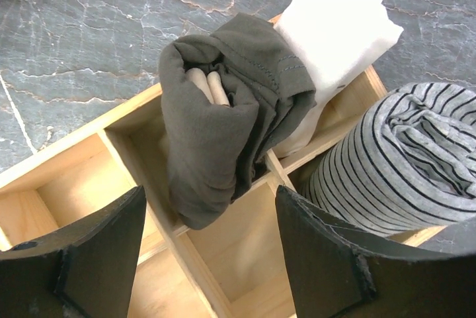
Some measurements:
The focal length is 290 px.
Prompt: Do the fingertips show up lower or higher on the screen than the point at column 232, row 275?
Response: In the photo, the fingertips appear higher than the point at column 232, row 275.

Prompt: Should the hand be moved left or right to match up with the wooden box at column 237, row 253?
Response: Should be right.

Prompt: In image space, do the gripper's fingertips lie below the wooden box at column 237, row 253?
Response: No.

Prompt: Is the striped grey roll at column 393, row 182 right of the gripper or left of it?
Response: For the striped grey roll at column 393, row 182, it's right.

